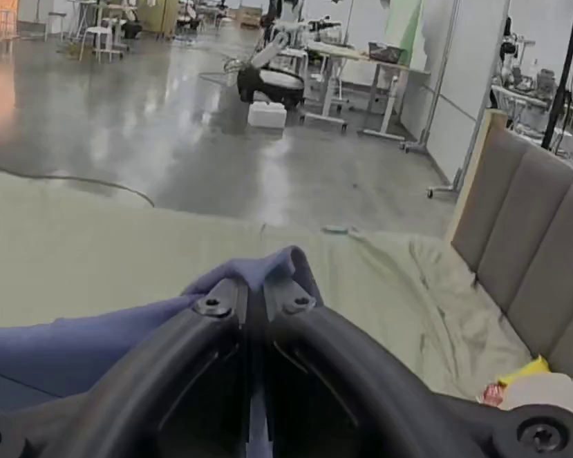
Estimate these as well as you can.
Q: At what distance from the camera does pixel x=185, y=333 appear in cm? Answer in JSON.
A: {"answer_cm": 8}
Q: What's the distance to pixel x=223, y=161 from the camera position in cm? Answer in JSON.
A: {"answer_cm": 252}
Q: Estimate the distance that separates pixel x=148, y=118 and pixel x=54, y=41. Measure in cm. Answer in JSON.
A: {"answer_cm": 380}
Q: By how much does the camera's distance to pixel x=54, y=41 exceed its distance to pixel x=163, y=189 in cm? Answer in JSON.
A: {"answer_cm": 294}
Q: the depth at pixel x=79, y=45 in cm? Answer in JSON.
A: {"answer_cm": 468}
